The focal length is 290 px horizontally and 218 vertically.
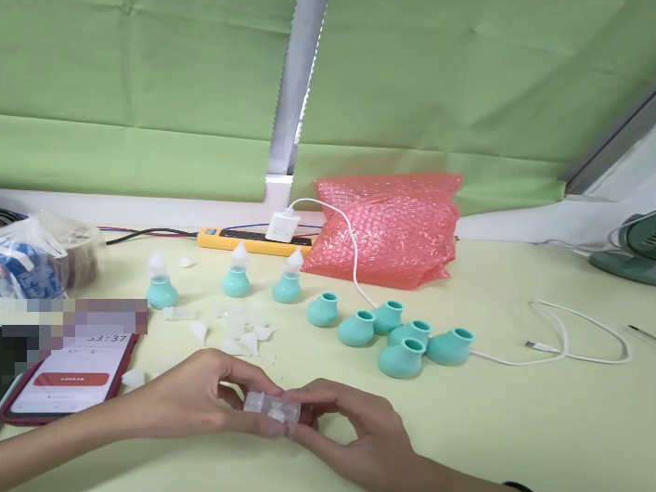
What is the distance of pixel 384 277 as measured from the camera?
478mm

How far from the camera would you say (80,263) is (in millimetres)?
287

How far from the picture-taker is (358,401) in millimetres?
193

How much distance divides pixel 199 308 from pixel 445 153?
52.5 cm

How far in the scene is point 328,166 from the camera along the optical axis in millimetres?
566

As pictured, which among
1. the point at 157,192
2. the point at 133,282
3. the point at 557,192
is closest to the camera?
the point at 133,282

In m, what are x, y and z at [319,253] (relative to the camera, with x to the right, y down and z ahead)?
(-0.015, 0.016, 0.484)

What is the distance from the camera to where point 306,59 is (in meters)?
0.516

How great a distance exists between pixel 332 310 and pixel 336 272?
0.424 feet

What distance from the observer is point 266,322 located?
34.3 cm

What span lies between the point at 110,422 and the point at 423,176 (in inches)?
23.33

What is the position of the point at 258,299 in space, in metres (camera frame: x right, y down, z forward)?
(-0.093, 0.096, 0.388)

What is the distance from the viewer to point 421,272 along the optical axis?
1.602ft

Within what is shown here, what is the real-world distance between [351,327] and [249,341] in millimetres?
116

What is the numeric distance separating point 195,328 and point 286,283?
5.32 inches

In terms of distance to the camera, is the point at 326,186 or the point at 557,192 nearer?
the point at 326,186

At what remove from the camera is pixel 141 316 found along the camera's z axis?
0.300 meters

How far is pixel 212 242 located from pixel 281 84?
36.1cm

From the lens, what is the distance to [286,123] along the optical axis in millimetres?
570

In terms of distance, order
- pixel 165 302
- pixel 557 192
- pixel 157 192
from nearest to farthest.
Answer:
pixel 165 302 → pixel 157 192 → pixel 557 192

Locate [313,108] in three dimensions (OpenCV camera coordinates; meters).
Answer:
(-0.028, -0.294, 0.517)

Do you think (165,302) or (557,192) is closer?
(165,302)
